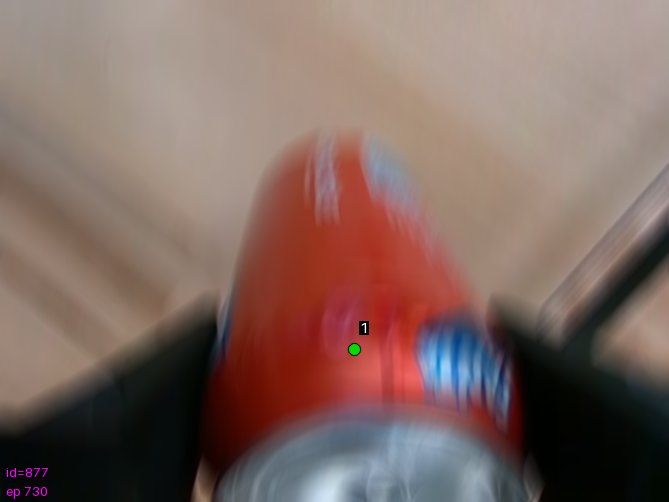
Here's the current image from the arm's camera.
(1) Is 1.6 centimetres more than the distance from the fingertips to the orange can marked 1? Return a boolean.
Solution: false
